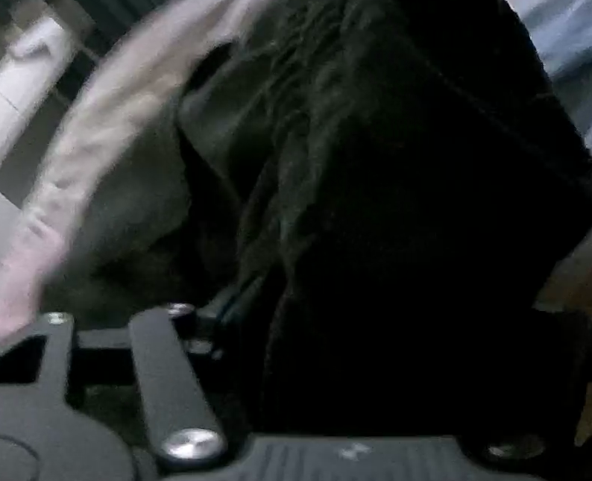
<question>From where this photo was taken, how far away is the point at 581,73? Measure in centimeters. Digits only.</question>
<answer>24.5</answer>
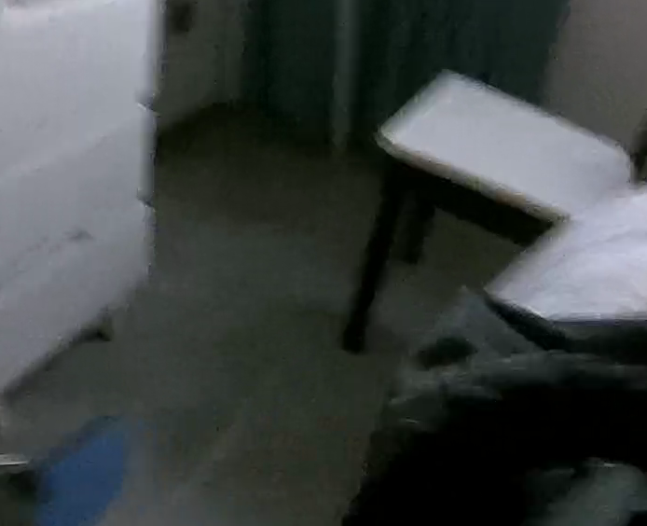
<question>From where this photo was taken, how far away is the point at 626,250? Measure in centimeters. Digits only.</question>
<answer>47.4</answer>
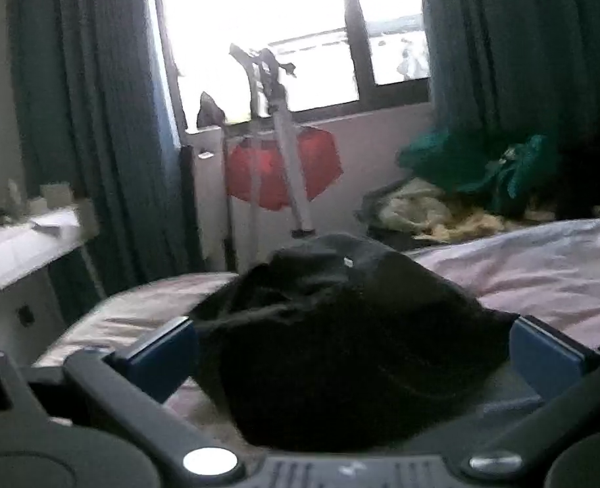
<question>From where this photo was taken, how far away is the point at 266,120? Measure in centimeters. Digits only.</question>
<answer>150.6</answer>
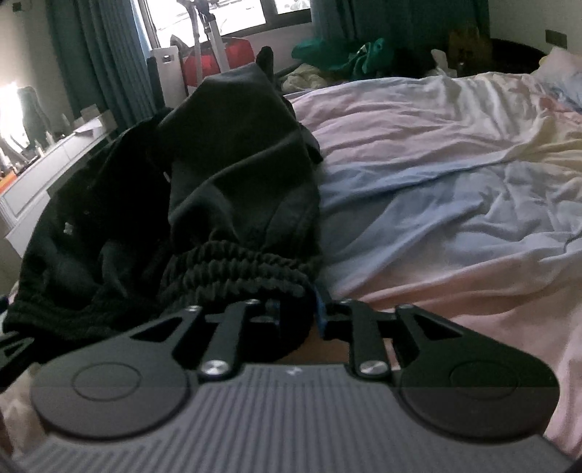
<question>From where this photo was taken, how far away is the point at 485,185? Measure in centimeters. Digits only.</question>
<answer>27.2</answer>
